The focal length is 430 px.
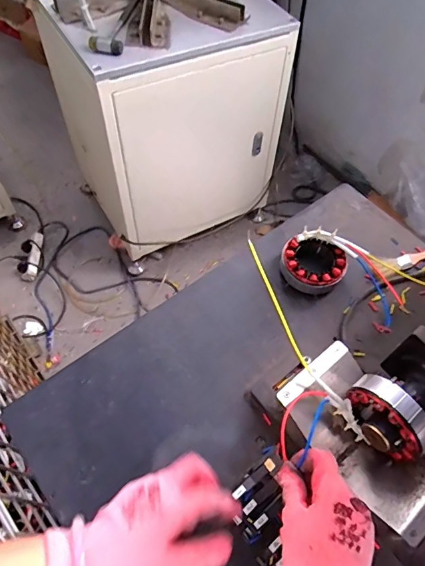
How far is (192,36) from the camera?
3.282ft

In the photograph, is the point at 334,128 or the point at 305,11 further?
the point at 334,128

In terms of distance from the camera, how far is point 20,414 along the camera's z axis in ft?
1.598

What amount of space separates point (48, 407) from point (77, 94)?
102.1 cm

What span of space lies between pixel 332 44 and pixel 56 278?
1.323 meters

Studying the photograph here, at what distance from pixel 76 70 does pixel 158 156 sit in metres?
0.306

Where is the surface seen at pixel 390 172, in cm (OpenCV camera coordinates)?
(54.7, -33.9, 129.5)

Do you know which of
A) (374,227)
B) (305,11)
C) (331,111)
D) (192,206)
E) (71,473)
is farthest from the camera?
(331,111)

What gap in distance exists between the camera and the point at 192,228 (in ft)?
4.662

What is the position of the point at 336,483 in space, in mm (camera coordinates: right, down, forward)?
(98, 158, 337)

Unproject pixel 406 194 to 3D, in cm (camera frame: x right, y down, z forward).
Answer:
(58.0, -26.6, 126.2)

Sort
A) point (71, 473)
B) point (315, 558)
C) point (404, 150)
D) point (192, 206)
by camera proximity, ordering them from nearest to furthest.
point (315, 558), point (71, 473), point (404, 150), point (192, 206)

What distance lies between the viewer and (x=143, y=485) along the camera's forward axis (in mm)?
394

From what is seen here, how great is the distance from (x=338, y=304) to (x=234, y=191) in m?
0.890

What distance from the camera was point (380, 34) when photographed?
150.6cm

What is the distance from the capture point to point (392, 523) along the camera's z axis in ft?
1.287

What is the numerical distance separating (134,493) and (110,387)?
144 millimetres

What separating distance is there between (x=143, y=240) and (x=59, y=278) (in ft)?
1.139

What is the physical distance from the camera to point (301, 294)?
58.6 centimetres

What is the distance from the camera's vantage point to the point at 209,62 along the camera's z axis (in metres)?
1.027

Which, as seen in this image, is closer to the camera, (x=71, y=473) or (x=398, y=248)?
(x=71, y=473)

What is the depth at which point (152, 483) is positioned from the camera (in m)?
0.393

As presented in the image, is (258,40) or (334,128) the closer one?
(258,40)
